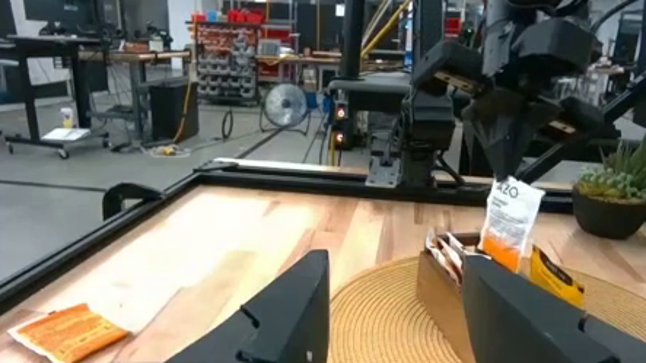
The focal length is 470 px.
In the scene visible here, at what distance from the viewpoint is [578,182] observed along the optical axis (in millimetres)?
661

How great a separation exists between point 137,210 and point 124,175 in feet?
9.180

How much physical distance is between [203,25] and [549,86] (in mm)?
4720

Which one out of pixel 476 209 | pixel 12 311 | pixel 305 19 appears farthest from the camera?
pixel 305 19

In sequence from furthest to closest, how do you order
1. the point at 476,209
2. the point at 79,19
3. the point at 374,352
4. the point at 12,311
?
the point at 79,19
the point at 476,209
the point at 12,311
the point at 374,352

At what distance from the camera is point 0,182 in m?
3.115

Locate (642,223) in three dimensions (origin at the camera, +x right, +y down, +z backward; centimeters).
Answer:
(44.7, 5.9, -62.1)

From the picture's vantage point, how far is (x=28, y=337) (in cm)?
41.8

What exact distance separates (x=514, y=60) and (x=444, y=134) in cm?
32.8

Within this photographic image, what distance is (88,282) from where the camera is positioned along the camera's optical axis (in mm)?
507

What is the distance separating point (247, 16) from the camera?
4700mm

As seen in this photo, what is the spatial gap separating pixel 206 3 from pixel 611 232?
495.5cm

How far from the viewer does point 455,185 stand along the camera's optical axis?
768 millimetres

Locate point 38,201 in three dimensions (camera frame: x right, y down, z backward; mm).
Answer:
(-1616, 118, -2811)

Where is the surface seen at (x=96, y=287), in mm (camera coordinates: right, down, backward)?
(-228, 108, -494)

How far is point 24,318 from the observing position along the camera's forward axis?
0.449 meters

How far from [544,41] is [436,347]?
0.900 ft

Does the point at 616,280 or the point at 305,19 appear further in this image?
the point at 305,19

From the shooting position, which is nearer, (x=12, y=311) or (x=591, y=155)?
(x=12, y=311)

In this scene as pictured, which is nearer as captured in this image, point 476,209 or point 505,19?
point 505,19

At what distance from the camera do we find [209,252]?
57.0cm

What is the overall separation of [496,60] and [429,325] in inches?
9.94

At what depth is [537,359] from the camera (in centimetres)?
6.9
